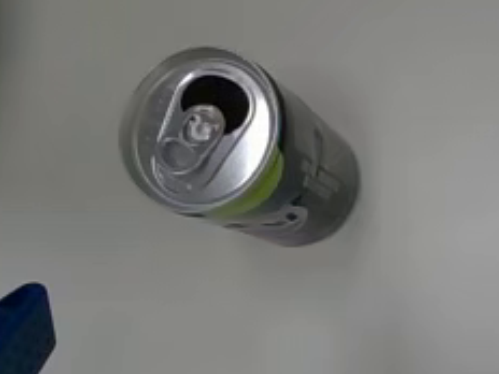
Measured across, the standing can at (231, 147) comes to 1.9 inches.
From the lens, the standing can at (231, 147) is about 10.0 inches away.
